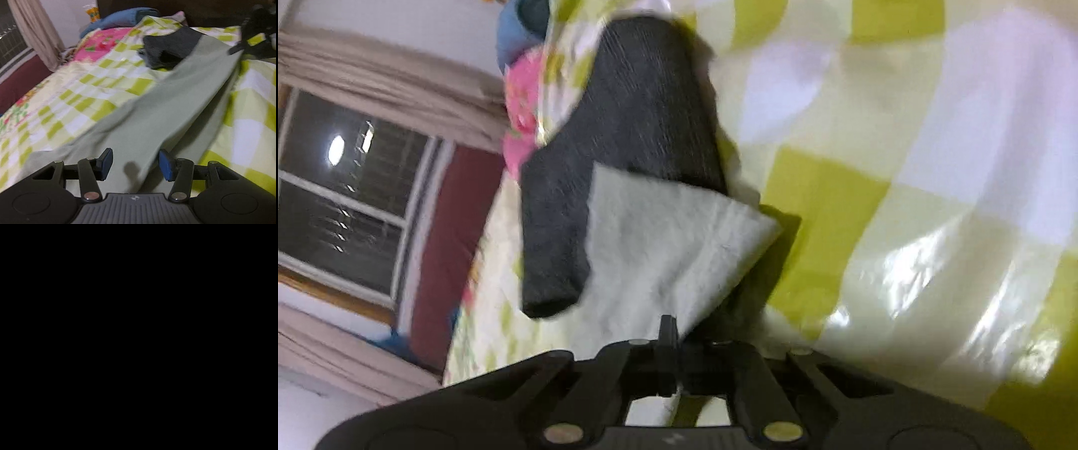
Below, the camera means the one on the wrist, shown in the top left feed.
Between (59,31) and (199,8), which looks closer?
(199,8)

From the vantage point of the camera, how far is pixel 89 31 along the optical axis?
3.650 feet

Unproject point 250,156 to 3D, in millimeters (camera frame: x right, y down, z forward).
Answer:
(119, 45, 119)

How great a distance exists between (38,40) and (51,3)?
0.682 m

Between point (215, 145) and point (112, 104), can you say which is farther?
point (112, 104)

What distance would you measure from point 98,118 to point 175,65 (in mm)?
233

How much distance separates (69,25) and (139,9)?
1.802m

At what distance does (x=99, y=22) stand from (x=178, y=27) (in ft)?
2.232

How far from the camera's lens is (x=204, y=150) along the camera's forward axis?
172 mm

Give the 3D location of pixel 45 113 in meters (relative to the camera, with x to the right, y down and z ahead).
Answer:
(-0.334, 0.004, 0.463)

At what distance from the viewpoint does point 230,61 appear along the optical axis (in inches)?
9.20

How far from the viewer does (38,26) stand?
146.6cm

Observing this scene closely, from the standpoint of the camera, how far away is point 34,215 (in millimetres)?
36

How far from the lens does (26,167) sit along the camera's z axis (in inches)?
8.51

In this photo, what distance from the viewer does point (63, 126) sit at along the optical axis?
1.081 feet

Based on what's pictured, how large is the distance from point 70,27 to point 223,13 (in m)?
2.169

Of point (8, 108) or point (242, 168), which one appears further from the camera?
point (8, 108)

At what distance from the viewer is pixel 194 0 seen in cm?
59.5

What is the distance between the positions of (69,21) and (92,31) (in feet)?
4.305

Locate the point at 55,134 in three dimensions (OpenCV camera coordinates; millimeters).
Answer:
(-199, 53, 318)

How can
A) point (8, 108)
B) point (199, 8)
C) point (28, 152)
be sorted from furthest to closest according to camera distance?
point (8, 108)
point (199, 8)
point (28, 152)

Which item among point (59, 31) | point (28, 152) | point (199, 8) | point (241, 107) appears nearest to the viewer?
point (241, 107)

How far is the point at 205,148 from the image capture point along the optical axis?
0.174 m
